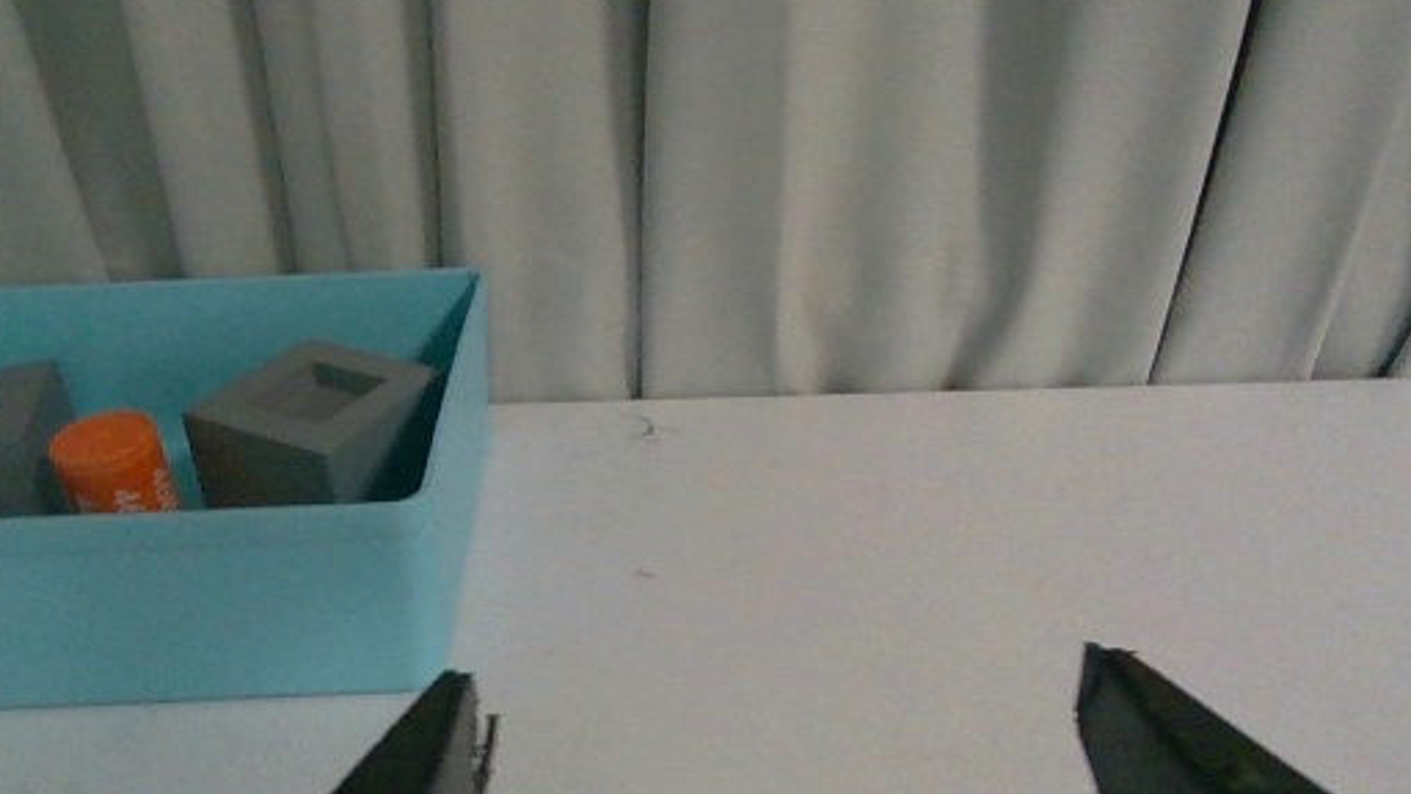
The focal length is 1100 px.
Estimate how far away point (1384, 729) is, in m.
0.447
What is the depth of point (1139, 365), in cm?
68.5
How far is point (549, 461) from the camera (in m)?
0.631
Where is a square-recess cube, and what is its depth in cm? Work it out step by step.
Pixel: (301, 431)
Edge pixels: (185, 428), (419, 419)
Apparent span = √((419 - 185)² + (428 - 419)²) = 234 px
Physical span ≈ 10.9 cm
Distance from the camera = focal length × physical span / apparent span = 1100 × 10.9 / 234 = 51.2 cm
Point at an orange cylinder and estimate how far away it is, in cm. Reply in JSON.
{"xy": [111, 467], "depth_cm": 48.3}
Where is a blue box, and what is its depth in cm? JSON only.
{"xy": [260, 610], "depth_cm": 43.6}
